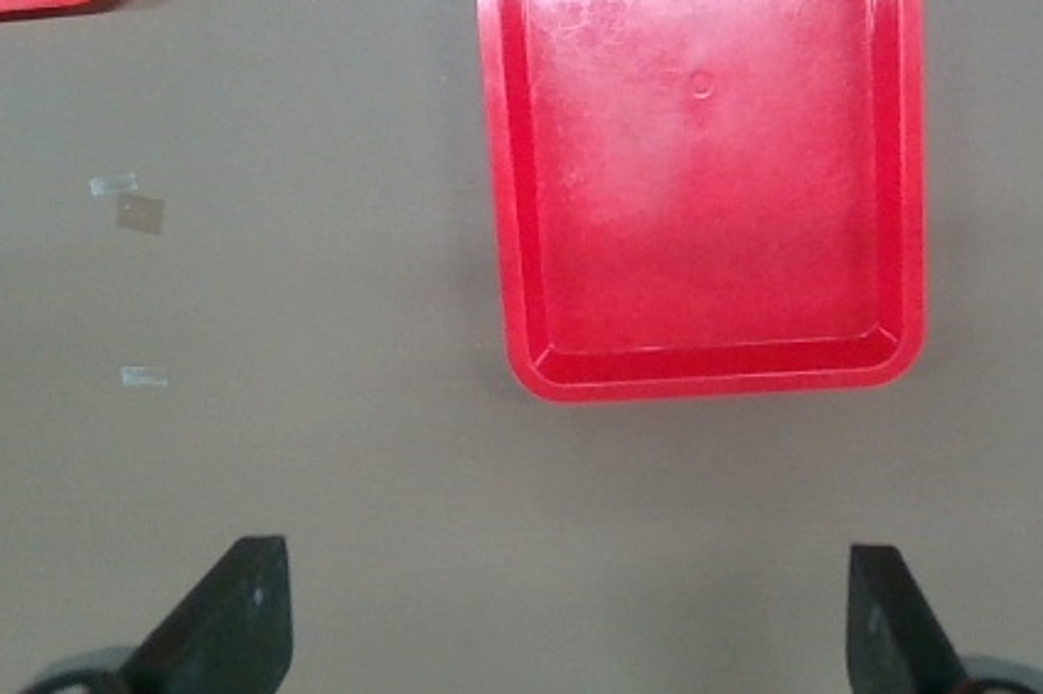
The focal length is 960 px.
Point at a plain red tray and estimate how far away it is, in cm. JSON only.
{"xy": [702, 18], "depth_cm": 59.7}
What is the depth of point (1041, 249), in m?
0.62
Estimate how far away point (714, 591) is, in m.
0.66
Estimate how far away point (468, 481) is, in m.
0.65
